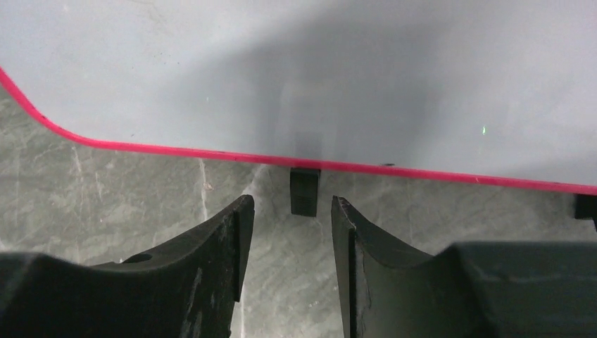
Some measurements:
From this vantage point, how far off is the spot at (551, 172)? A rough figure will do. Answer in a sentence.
It's about 137 mm away.
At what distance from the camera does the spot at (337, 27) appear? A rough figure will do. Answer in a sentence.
The camera is 95 mm from the spot at (337, 27).
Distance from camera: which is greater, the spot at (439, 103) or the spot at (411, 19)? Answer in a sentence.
The spot at (439, 103), it's more distant.
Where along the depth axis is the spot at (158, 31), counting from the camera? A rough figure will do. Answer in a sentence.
It's about 102 mm away.
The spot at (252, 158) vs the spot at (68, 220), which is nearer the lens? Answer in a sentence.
The spot at (252, 158) sits closer.
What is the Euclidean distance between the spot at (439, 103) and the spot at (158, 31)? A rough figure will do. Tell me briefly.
roughly 103 mm
